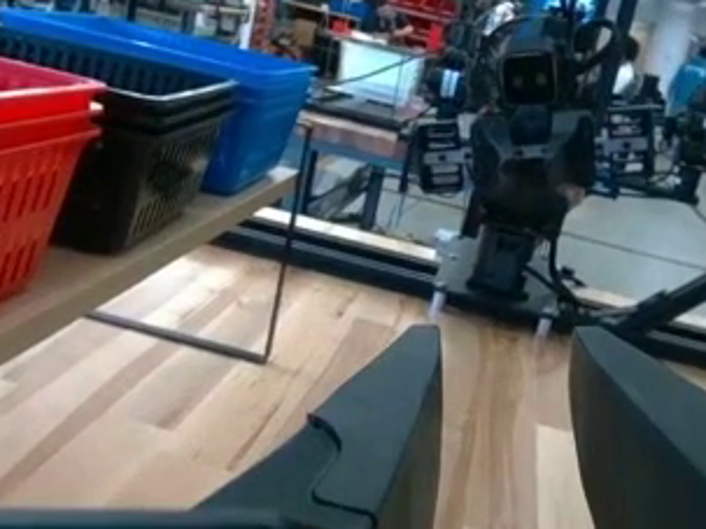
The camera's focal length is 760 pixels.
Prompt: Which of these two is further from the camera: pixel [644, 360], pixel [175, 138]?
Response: Pixel [175, 138].

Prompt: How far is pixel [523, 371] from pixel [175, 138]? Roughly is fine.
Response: 42 cm.

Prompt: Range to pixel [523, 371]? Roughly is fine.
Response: 63 cm.

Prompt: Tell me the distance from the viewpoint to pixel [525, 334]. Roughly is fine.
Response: 71 cm.

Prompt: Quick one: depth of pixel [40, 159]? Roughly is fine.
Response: 23 cm.

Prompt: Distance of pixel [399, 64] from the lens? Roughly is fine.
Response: 195 cm.

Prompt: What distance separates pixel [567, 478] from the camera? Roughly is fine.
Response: 48 cm.

